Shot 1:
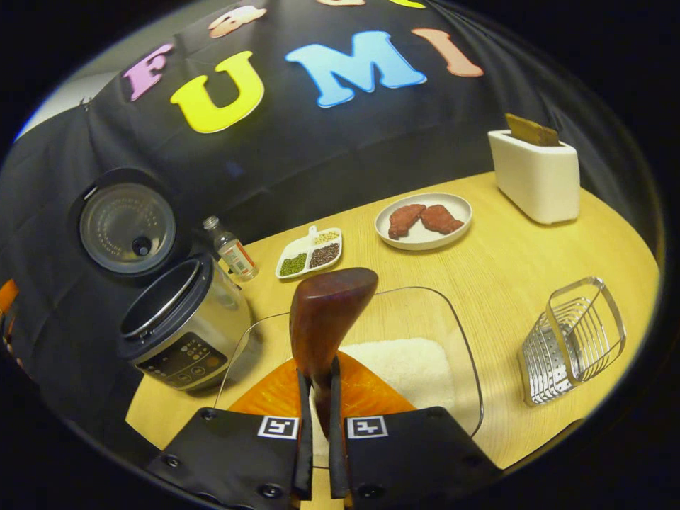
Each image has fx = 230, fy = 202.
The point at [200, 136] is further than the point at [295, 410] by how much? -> 48.8 centimetres
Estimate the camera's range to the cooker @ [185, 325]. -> 19.4 centimetres
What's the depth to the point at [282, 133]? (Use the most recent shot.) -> 59.9 centimetres
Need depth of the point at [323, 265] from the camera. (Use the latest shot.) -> 44.2 centimetres
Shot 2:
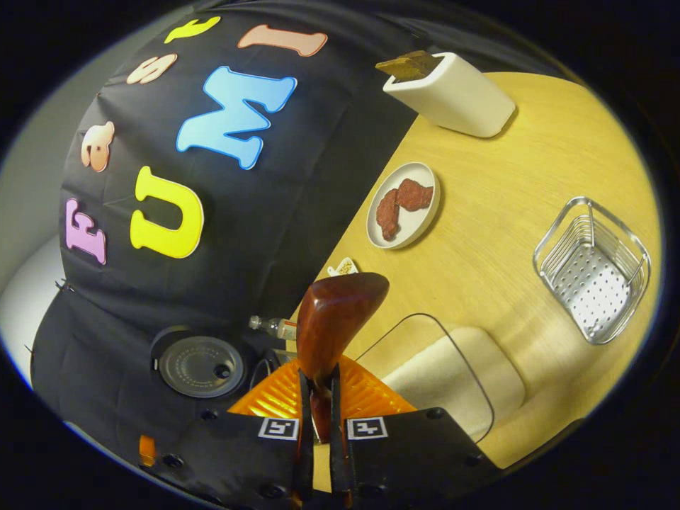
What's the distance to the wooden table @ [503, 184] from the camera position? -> 24.6 centimetres
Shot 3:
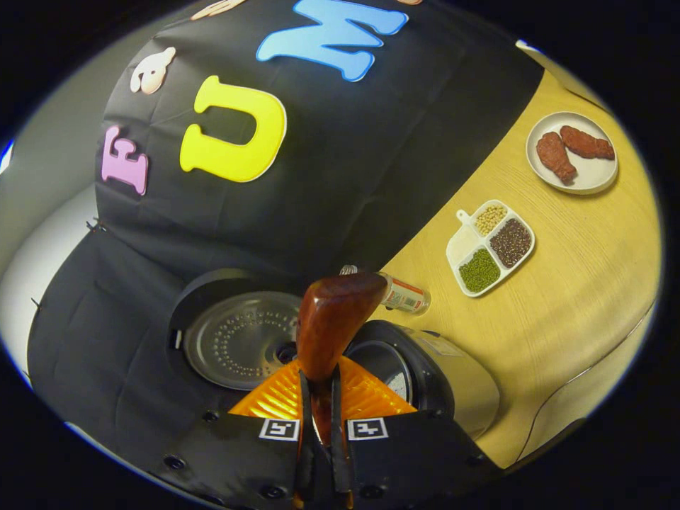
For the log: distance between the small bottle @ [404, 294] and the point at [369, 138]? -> 43.2 centimetres
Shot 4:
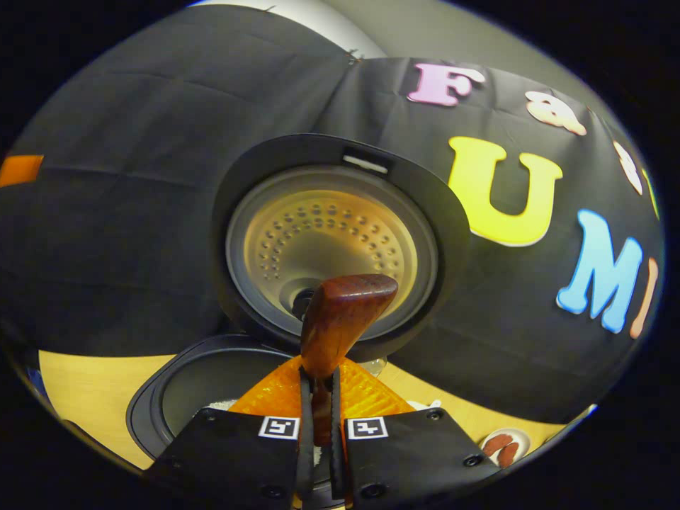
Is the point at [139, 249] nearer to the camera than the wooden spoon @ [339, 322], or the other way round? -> The wooden spoon @ [339, 322]
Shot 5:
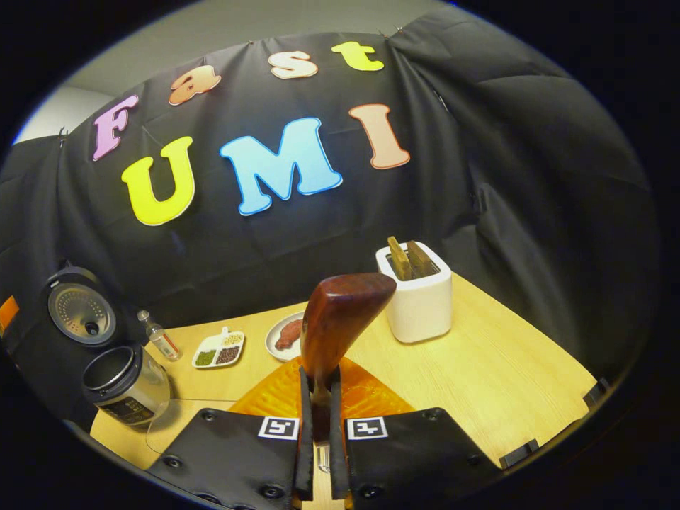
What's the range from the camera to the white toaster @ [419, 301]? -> 35.8 centimetres
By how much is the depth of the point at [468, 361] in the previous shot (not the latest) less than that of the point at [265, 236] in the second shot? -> 23.9 centimetres
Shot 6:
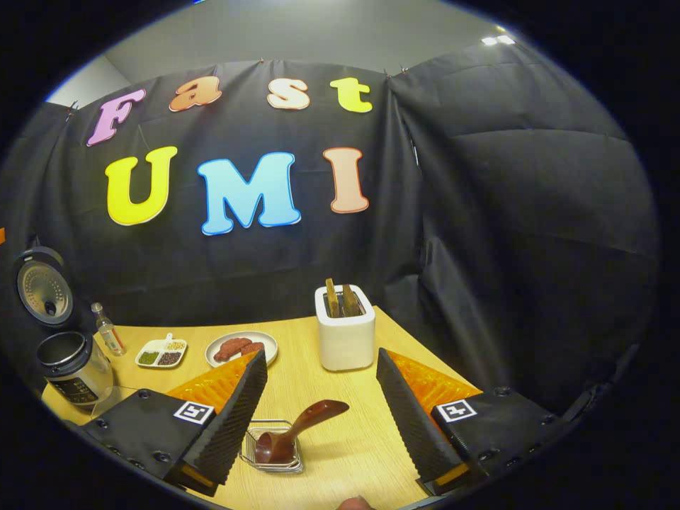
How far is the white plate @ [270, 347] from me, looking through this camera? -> 52.1 centimetres
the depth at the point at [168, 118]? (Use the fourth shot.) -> 41.7 centimetres
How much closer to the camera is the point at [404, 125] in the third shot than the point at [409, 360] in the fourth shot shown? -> 12.1 centimetres
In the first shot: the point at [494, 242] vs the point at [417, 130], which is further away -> The point at [417, 130]
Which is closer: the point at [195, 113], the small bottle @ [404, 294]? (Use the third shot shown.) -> The small bottle @ [404, 294]
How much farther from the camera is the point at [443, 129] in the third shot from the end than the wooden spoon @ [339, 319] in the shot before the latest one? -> 52.0 centimetres
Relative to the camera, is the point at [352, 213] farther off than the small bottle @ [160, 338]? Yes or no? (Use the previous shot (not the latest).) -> Yes
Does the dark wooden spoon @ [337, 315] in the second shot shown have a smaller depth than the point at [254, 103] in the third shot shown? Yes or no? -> Yes
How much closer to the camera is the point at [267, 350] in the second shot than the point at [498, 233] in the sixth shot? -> 28.2 centimetres
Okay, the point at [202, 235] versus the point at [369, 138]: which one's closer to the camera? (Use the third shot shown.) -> The point at [369, 138]
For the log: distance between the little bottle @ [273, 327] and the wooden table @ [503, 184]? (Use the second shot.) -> 60.6 centimetres
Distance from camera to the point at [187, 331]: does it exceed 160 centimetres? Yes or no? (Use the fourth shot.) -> No
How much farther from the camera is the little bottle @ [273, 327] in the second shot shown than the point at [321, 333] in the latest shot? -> 13.5 centimetres
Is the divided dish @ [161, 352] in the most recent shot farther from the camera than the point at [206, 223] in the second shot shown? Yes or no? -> No
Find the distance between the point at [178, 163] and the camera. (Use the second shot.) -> 56.5 centimetres
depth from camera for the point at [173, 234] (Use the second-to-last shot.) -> 67.4 centimetres
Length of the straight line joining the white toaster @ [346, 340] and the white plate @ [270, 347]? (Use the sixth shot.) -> 23.6 centimetres
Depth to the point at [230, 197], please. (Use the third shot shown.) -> 63.0 centimetres
